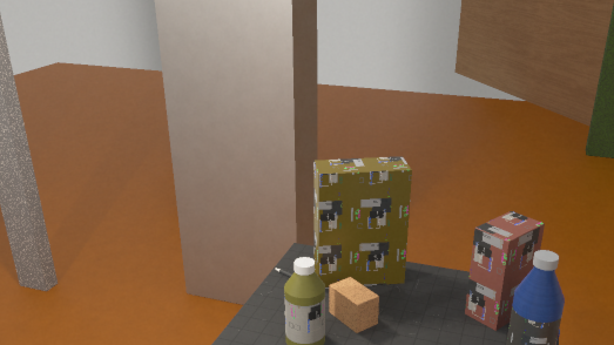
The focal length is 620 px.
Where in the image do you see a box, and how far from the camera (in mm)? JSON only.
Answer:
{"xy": [500, 265], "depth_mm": 923}

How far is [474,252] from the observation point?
0.958m

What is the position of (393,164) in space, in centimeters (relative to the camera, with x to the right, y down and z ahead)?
(14.5, -1.2, 103.5)

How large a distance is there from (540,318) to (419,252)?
6.533 ft

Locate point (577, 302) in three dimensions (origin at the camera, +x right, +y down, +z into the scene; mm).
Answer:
(1050, 504, 2376)

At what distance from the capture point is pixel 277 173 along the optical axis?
2119 mm

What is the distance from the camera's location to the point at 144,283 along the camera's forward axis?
2.541 m

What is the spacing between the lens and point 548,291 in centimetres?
77.6

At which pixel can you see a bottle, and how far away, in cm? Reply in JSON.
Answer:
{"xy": [304, 308], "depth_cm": 88.9}

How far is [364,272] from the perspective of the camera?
1077 millimetres

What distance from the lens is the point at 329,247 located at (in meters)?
1.050

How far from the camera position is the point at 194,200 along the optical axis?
7.484ft

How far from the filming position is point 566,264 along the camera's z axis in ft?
8.674

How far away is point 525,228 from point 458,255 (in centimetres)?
184.3
